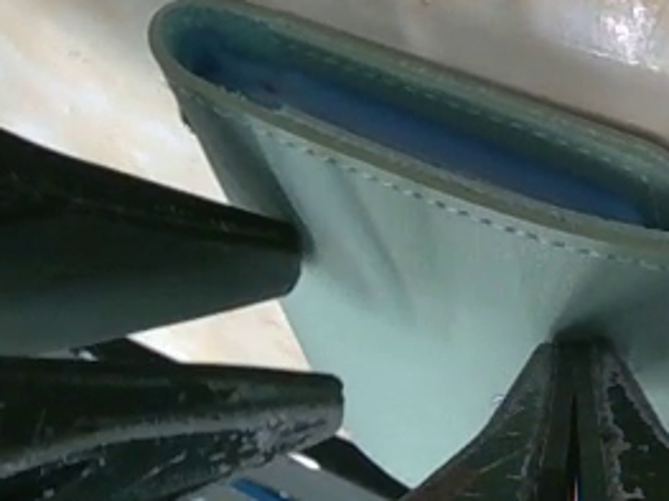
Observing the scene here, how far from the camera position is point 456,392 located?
174 millimetres

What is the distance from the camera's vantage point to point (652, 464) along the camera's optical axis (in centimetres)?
9.6

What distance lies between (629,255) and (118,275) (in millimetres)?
73

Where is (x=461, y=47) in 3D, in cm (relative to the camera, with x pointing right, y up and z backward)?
(1.5, 2.4, -12.8)

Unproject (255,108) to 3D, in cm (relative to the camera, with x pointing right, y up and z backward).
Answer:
(-0.9, 1.8, -14.8)

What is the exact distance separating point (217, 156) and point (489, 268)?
0.045 m

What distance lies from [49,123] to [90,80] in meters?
0.036

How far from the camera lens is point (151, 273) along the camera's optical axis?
163 mm

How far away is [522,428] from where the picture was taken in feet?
0.353

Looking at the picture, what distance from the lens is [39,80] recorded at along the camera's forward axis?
217mm

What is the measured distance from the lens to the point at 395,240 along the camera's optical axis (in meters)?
0.149

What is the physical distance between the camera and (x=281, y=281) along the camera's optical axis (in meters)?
0.175

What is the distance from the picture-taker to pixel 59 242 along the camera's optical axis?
0.151 meters

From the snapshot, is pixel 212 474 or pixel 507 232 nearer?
pixel 507 232

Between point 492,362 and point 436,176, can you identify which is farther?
point 492,362

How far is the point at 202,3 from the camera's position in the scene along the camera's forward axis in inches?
5.91

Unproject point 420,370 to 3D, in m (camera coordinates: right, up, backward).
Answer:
(0.014, -0.019, -0.176)

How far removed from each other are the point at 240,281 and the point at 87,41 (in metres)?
0.050

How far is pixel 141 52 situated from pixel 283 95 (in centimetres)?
3.9
